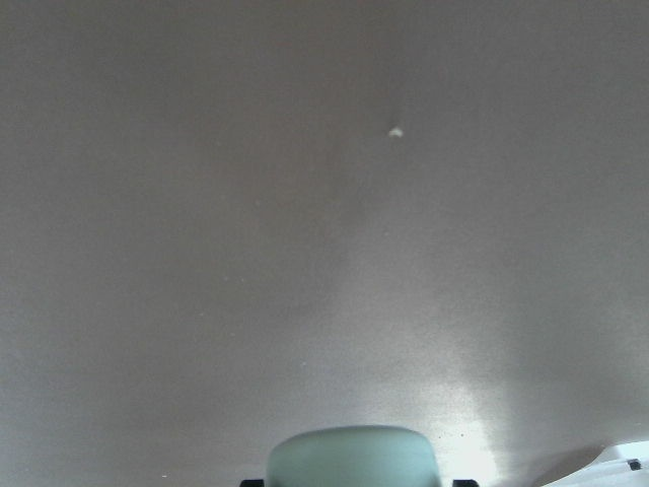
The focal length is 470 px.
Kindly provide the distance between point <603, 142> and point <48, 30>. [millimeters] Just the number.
128
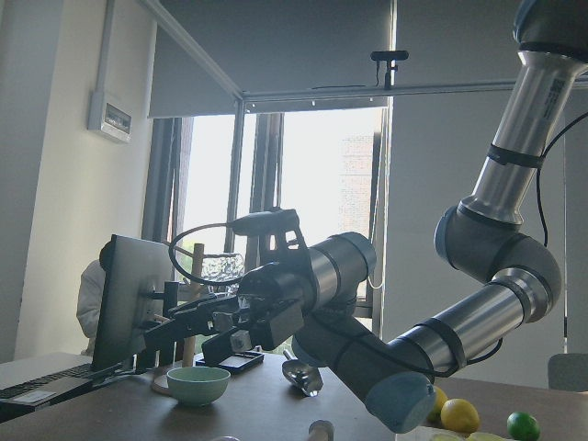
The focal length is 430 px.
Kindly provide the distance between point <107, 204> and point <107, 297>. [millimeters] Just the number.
2030
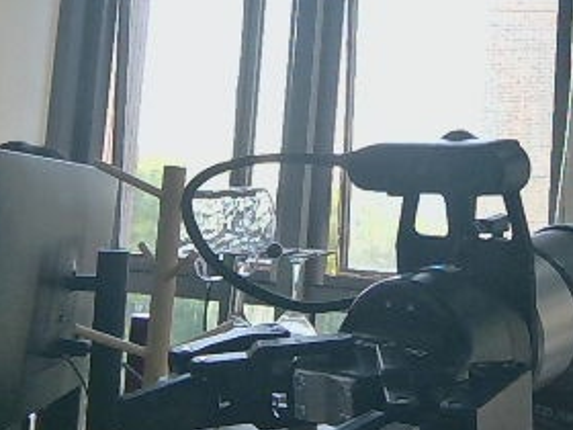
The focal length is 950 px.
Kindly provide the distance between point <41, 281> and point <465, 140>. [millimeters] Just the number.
887
